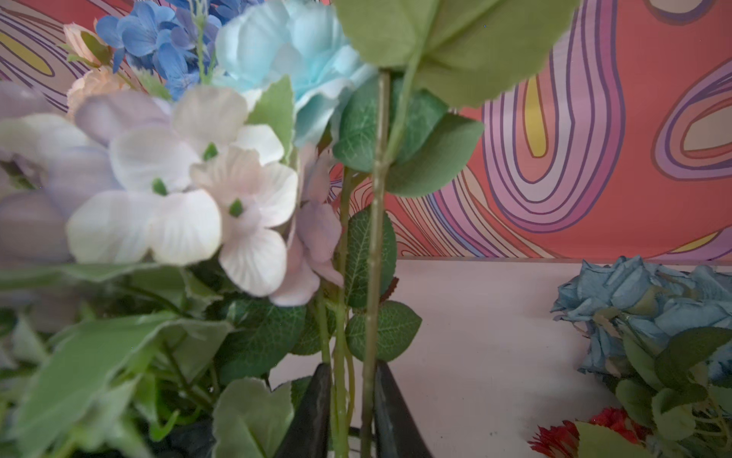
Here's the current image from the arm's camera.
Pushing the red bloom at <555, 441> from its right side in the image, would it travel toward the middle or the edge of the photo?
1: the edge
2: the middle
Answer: 2
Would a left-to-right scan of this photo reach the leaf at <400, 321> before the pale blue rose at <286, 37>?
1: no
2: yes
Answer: 1
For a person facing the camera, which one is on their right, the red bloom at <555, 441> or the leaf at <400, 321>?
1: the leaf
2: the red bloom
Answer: 1
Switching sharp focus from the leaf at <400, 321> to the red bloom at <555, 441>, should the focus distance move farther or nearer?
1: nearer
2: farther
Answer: 2
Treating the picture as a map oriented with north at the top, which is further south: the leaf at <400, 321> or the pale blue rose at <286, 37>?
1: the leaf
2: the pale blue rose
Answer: 1
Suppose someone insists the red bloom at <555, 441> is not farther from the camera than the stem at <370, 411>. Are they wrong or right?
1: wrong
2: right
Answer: 1
